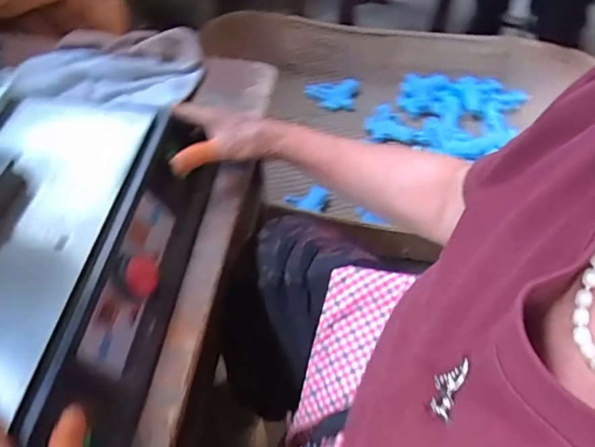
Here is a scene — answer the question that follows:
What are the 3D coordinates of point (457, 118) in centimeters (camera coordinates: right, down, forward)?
(43.5, -28.6, 134.0)

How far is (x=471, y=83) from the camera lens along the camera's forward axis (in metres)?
1.399

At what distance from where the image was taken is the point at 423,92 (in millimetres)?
1392

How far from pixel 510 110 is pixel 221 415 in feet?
3.614

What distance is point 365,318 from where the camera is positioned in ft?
1.677

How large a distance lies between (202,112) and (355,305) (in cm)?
26.6

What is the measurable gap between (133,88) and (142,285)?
12.08 inches

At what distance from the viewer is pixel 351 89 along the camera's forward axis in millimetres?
1423

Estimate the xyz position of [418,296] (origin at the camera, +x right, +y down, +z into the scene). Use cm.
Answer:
(8.1, 4.8, 32.7)

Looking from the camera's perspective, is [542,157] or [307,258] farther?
[307,258]

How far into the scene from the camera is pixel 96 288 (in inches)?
16.12

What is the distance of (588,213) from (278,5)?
5.559 ft

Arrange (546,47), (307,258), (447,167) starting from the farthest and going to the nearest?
(546,47), (307,258), (447,167)

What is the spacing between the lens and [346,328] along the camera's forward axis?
51.4 cm

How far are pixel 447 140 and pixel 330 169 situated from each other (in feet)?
2.857

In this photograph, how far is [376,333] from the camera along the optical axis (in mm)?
509

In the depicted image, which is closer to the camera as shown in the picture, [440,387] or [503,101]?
[440,387]

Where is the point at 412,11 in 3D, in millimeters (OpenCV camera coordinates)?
(363, -666, 1550)

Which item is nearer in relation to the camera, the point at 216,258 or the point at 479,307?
the point at 479,307

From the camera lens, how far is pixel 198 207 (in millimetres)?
548

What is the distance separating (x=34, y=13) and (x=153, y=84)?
335 mm

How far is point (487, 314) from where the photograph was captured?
26.2cm

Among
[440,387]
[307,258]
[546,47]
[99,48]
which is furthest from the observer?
[546,47]
